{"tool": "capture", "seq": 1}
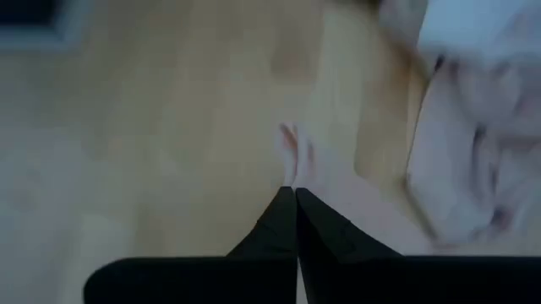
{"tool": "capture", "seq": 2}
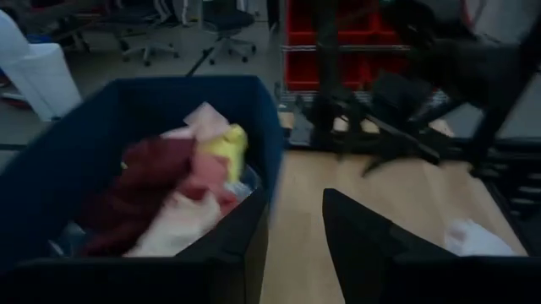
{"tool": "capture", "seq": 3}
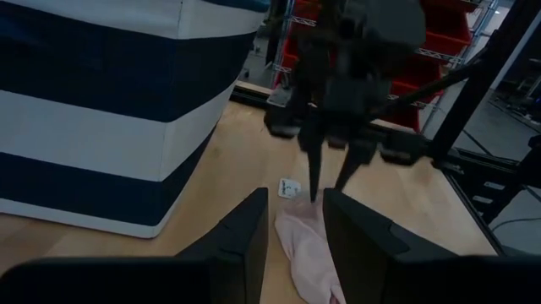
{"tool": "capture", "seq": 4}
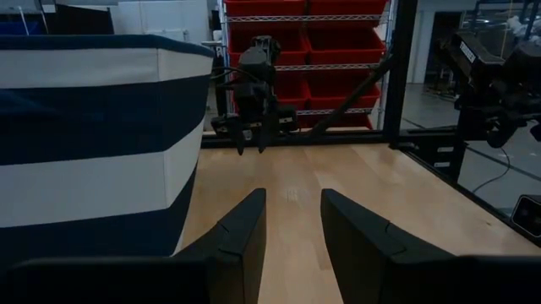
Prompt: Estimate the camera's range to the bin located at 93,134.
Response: 24cm

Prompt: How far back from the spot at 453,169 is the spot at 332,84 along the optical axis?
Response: 136cm

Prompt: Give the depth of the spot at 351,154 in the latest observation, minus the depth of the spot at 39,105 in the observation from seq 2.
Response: -141cm

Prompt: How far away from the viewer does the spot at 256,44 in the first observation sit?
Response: 24cm

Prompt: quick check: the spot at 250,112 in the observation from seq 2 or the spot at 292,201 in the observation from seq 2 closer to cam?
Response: The spot at 250,112 in the observation from seq 2

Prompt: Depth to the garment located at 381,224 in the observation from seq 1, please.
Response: 21cm

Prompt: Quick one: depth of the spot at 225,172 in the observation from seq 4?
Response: 60cm

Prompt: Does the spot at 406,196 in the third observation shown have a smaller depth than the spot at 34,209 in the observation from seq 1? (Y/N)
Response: N

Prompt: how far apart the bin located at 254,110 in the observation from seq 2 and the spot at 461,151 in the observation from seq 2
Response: 52cm

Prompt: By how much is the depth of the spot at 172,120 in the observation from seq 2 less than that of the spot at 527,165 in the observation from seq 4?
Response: 195cm

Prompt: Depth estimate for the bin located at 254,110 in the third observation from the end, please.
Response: 51cm

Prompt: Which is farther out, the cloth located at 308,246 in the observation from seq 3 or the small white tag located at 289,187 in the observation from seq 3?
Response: The small white tag

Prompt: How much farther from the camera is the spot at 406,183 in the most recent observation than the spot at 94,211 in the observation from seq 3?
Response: 26cm

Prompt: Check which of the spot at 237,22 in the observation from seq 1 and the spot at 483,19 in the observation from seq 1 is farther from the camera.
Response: The spot at 237,22 in the observation from seq 1

